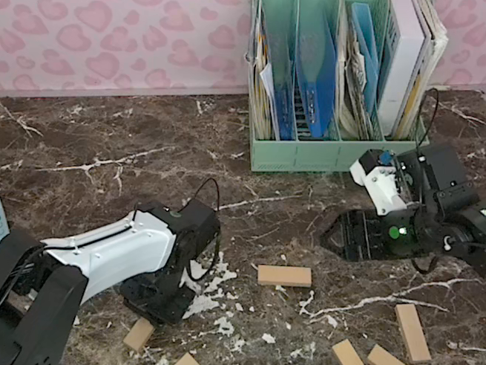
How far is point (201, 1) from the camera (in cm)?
110.5
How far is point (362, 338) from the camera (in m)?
0.886
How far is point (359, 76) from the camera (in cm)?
97.4
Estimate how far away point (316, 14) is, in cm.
109.7
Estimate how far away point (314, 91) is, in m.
1.224
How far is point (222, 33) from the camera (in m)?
1.164
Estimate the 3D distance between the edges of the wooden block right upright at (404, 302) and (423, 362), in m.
0.093
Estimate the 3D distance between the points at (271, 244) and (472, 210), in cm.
45.9
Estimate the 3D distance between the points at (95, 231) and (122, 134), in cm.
58.5
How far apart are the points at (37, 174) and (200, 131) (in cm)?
34.0
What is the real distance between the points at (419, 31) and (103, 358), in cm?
75.3
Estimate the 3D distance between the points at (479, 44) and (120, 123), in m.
0.786
